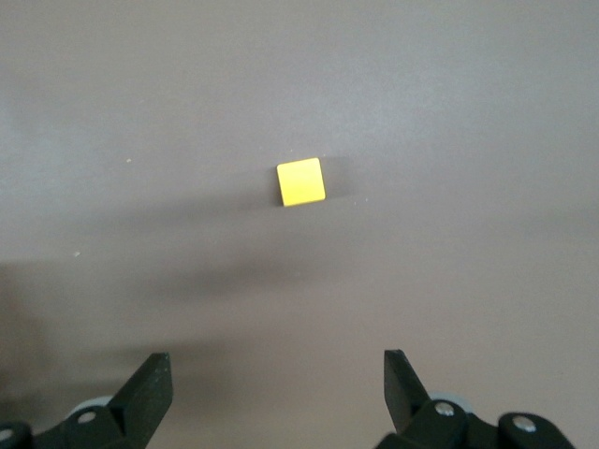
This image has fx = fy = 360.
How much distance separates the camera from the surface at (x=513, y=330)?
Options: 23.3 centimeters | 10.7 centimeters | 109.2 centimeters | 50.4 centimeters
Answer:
50.4 centimeters
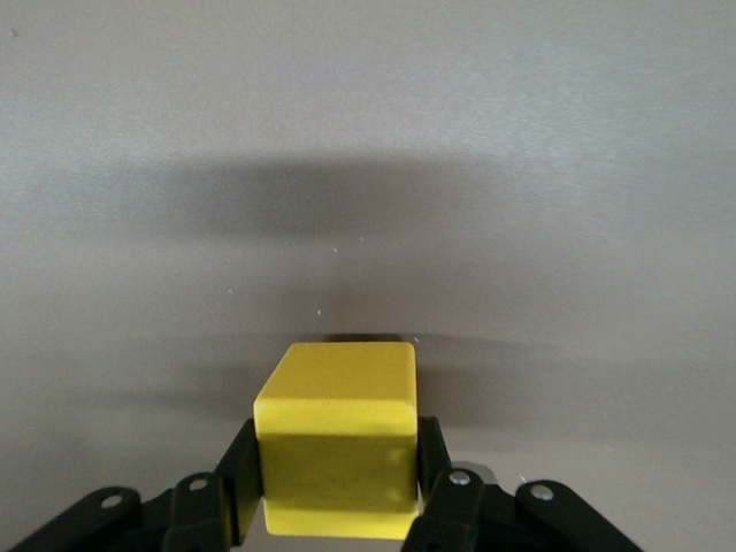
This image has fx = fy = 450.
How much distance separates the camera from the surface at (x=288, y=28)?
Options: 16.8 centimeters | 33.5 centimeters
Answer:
16.8 centimeters
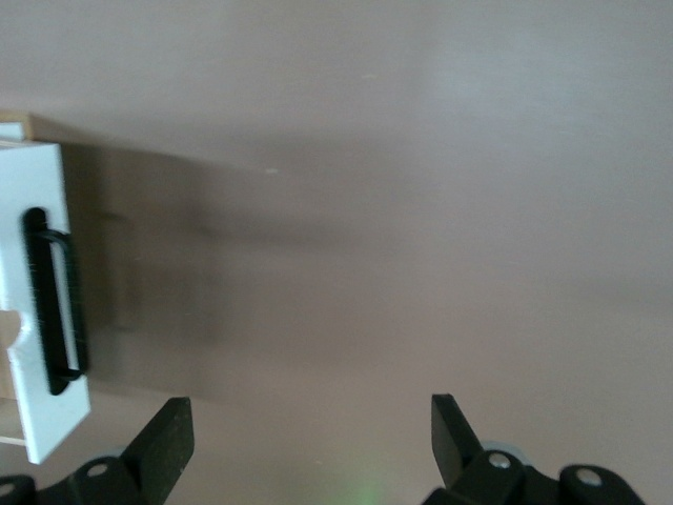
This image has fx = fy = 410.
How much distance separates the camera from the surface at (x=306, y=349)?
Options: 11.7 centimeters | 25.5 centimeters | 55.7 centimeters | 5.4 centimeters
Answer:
55.7 centimeters
